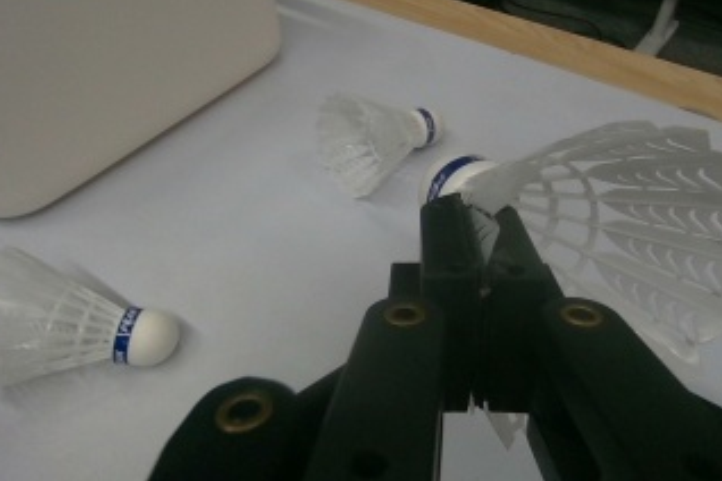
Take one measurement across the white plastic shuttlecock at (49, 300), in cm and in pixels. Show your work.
Physical size: about 4.8 cm
Edge pixels: (44, 263), (59, 371)
Size in the image = sqrt((59 - 44)^2 + (371 - 263)^2) = 109 px
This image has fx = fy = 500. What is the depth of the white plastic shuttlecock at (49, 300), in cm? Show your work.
Distance = focal length * physical size / size in the image = 500 * 4.8 / 109 = 22.0 cm
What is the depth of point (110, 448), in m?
0.209
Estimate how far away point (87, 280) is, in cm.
26.6
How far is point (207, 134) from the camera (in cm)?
34.6
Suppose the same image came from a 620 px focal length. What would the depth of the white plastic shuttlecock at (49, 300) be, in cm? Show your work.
Distance = focal length * physical size / size in the image = 620 * 4.8 / 109 = 27.3 cm
